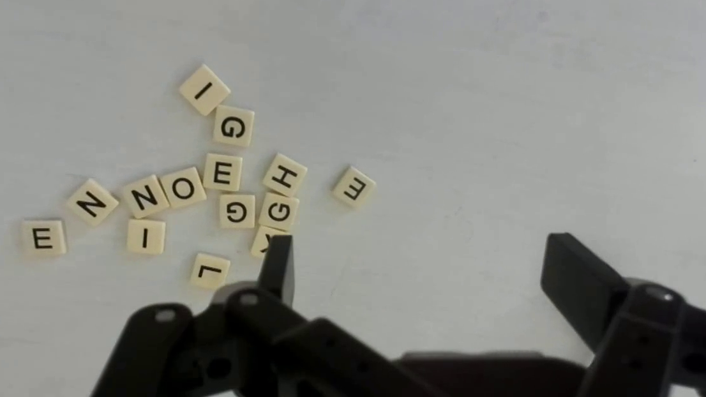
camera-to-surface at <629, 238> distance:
31.1 cm.
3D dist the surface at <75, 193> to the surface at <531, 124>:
24.7 cm.
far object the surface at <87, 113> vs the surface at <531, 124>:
The surface at <531, 124>.
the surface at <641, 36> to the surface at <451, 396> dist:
26.5 cm.
